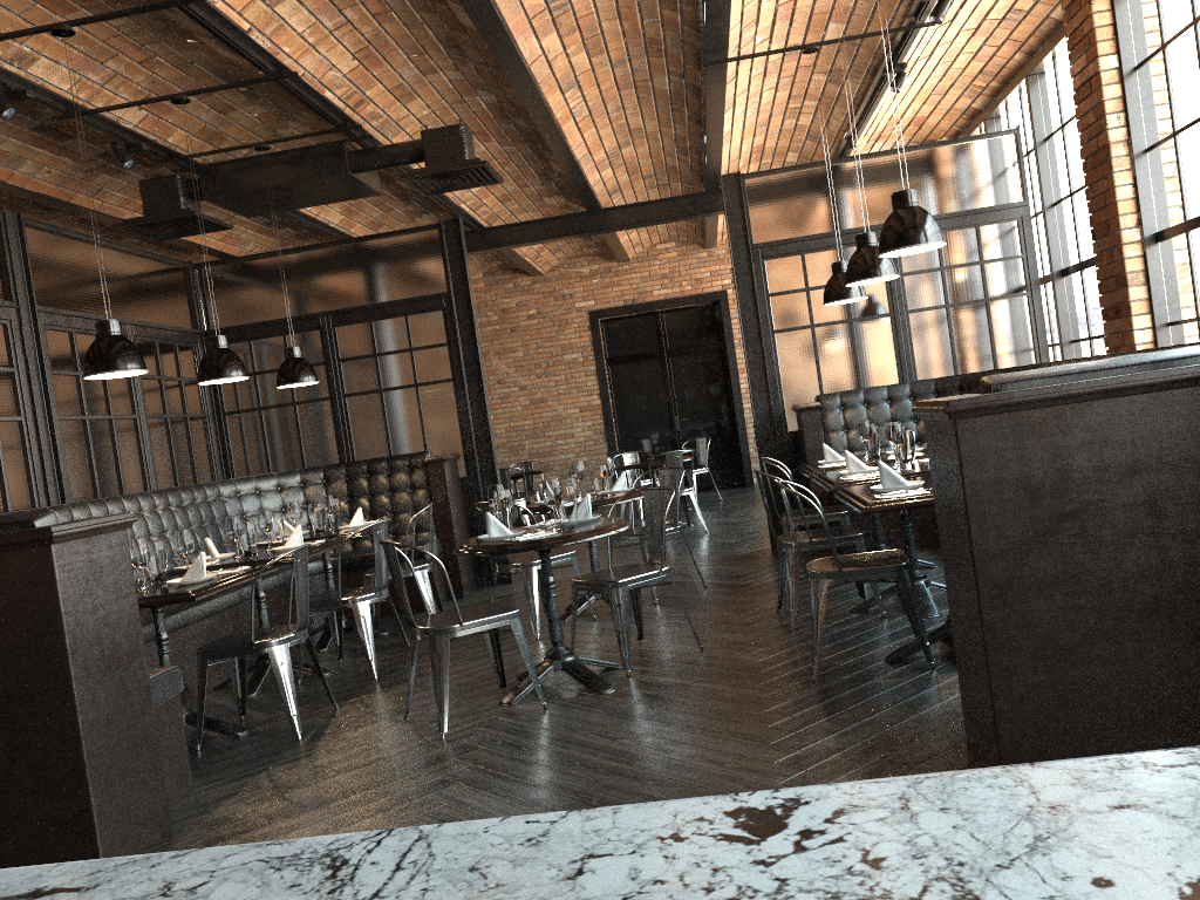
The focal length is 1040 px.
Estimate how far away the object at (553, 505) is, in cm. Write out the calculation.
Edges: (548, 479), (554, 526)
True size ≈ 22.4 cm
Size in pixels = √((554 - 548)² + (526 - 479)²) = 47 px
Depth = focal length × true size / size in pixels = 1040 × 22.4 / 47 = 495.7 cm
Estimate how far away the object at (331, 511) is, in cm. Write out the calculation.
Edges: (331, 495), (331, 531)
True size ≈ 25.3 cm
Size in pixels = 531 - 495 = 36 px
Depth = focal length × true size / size in pixels = 1040 × 25.3 / 36 = 730.9 cm
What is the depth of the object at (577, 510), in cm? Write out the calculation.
Edges: (562, 518), (595, 518)
True size ≈ 16.1 cm
Size in pixels = 595 - 562 = 33 px
Depth = focal length × true size / size in pixels = 1040 × 16.1 / 33 = 507.4 cm
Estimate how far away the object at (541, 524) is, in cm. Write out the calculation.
Edges: (527, 526), (560, 521)
True size ≈ 17.0 cm
Size in pixels = √((560 - 527)² + (526 - 521)²) = 33 px
Depth = focal length × true size / size in pixels = 1040 × 17.0 / 33 = 535.8 cm
